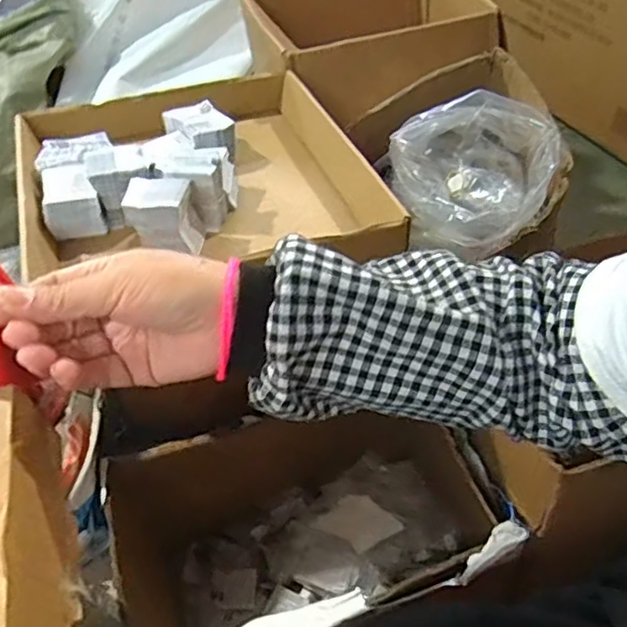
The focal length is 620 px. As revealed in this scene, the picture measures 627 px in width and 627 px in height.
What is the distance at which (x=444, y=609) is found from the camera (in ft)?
1.656

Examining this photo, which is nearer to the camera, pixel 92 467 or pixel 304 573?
pixel 92 467

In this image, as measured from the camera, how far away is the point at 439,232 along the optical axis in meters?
0.771

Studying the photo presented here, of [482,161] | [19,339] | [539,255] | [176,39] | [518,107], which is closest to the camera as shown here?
[19,339]

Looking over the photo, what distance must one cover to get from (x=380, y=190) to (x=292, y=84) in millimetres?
297

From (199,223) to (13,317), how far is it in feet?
1.294

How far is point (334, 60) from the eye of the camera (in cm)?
89.3

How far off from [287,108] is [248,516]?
0.628 metres

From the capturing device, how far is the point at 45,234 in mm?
686

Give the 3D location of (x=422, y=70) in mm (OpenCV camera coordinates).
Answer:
(164, -365, 904)

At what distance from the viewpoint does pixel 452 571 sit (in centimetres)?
66.2

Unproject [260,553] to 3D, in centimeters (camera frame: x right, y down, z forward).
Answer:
(-7.5, 35.5, 95.1)

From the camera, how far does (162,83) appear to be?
120.3cm

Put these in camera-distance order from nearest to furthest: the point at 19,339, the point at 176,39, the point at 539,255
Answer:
the point at 19,339, the point at 539,255, the point at 176,39

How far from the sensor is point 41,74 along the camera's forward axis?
112.9cm

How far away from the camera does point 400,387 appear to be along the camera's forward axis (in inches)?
13.11

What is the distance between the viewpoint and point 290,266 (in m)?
0.301

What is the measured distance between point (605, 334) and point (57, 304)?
260mm

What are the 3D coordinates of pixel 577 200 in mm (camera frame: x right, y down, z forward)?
(721, -308, 1624)

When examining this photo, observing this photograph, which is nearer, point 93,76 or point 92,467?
point 92,467

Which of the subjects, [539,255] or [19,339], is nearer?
[19,339]

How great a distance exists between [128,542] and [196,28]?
0.877 m

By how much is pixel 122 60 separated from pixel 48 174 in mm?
572
